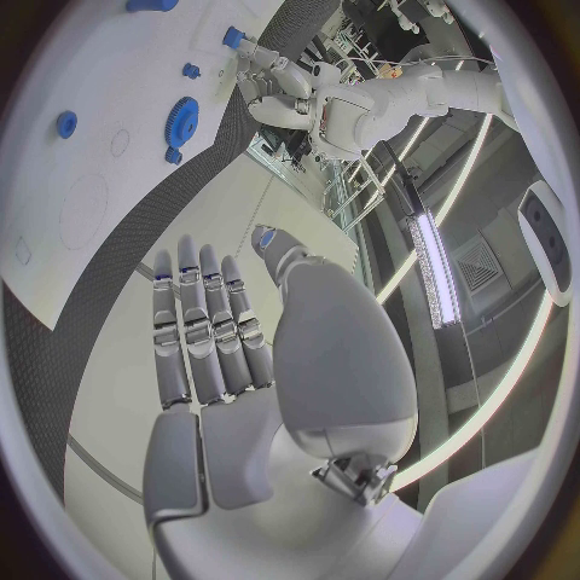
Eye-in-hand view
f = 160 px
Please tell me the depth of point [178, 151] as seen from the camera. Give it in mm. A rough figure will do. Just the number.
168
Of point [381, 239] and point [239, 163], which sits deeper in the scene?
point [381, 239]
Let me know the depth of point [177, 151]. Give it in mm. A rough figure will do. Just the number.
166
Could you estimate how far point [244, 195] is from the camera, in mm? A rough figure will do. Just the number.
1001
